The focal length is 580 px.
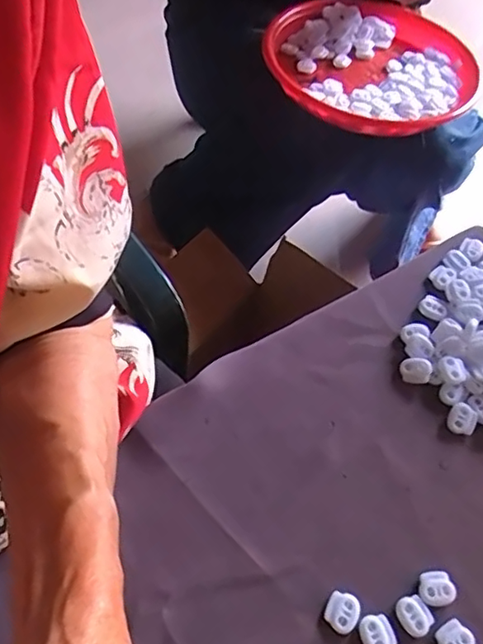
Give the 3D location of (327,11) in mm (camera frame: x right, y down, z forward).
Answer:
(108, -393, 747)

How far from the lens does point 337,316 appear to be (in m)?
0.464

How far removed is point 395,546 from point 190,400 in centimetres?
16.6

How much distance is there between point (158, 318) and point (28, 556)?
0.286 metres

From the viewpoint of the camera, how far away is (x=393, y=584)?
36.8 cm

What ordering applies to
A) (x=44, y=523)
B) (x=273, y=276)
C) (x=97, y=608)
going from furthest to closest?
(x=273, y=276), (x=44, y=523), (x=97, y=608)

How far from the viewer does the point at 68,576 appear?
0.613 feet

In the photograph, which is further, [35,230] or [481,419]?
[481,419]

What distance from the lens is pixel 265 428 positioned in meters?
0.411

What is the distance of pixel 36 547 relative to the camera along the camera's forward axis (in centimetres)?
20.8

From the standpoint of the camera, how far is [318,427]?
417mm

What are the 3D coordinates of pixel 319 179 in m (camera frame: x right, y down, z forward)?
(0.103, -0.188, 0.776)

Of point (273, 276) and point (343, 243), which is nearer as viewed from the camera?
point (273, 276)

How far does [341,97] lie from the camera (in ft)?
2.152

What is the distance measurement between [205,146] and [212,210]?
101 millimetres

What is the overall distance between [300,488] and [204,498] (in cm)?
6.5

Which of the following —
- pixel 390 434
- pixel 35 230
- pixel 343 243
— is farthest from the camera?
pixel 343 243

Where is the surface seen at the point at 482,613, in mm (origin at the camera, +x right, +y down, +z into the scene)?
(150, 182, 367)

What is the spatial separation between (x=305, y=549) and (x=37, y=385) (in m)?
0.207

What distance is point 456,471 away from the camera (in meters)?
0.412

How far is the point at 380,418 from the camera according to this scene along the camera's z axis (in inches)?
16.71

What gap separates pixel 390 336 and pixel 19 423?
29.7 centimetres

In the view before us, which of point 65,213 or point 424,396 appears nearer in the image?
point 65,213
